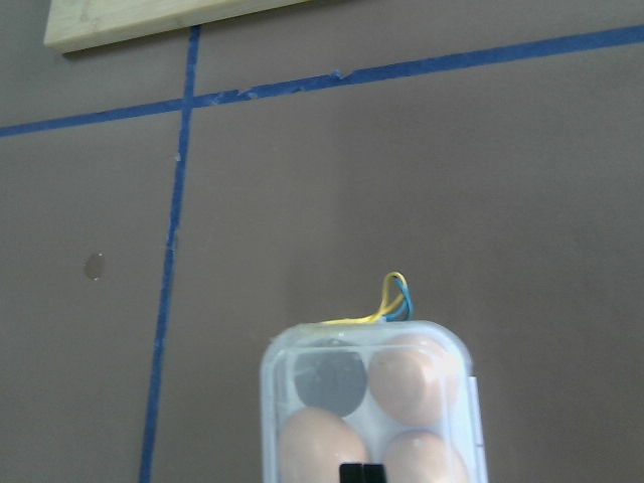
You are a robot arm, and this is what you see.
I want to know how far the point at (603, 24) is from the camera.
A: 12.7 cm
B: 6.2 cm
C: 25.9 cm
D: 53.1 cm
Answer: C: 25.9 cm
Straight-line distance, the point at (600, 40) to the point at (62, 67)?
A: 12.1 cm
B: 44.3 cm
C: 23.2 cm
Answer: B: 44.3 cm
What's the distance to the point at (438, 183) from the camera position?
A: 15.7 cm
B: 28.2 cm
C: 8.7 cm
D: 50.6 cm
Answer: B: 28.2 cm
